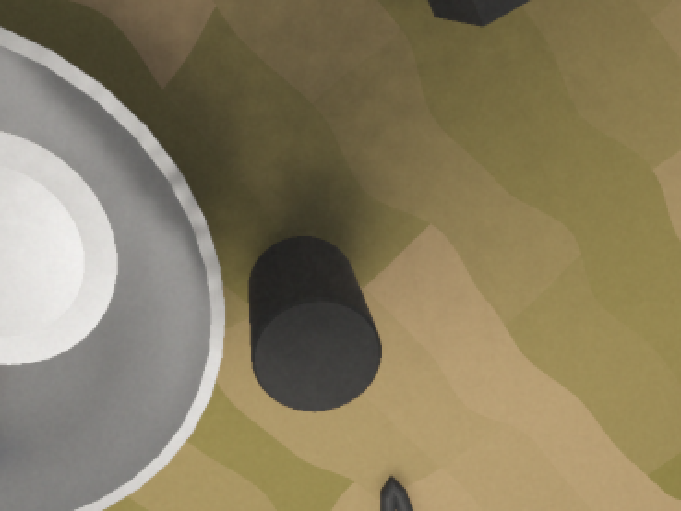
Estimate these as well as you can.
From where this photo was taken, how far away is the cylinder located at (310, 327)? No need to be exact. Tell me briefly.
Measured from the camera, the cylinder located at (310, 327) is 15 cm away.
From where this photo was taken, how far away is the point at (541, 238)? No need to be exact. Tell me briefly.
Measured from the camera, the point at (541, 238) is 20 cm away.
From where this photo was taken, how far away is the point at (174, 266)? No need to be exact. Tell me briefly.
Measured from the camera, the point at (174, 266) is 17 cm away.
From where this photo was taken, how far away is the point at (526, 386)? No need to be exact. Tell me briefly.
Measured from the camera, the point at (526, 386) is 22 cm away.
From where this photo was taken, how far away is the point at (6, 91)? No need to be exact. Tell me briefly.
Measured from the camera, the point at (6, 91) is 15 cm away.
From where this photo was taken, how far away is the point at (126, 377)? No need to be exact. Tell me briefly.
Measured from the camera, the point at (126, 377) is 18 cm away.
